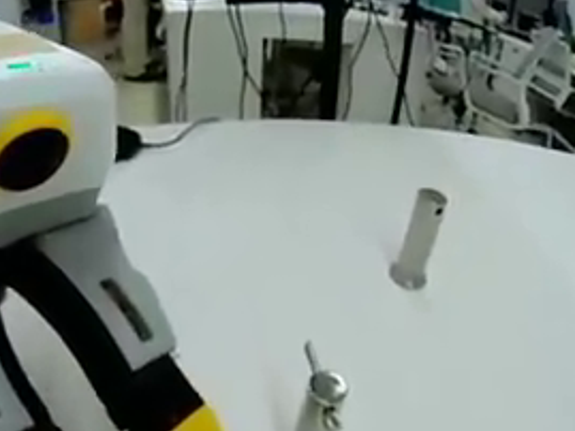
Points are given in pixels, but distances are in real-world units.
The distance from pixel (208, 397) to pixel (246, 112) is 1.866 m.
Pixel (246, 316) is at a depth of 0.254 m.
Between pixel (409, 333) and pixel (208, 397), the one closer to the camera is pixel (208, 397).
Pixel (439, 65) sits 2.495 m from the camera.
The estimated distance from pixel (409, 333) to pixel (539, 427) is 0.099 m.
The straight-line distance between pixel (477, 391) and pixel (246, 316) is 0.141 m.
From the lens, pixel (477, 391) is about 0.227 m away.
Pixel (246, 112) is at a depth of 1.980 m.
